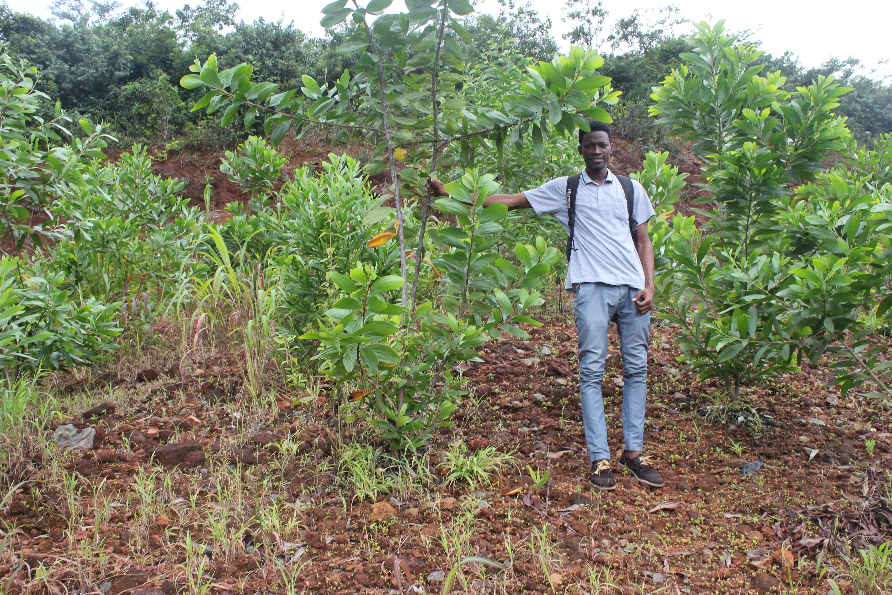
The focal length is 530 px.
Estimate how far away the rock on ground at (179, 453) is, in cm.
258.0
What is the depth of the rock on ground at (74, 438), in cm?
270.3
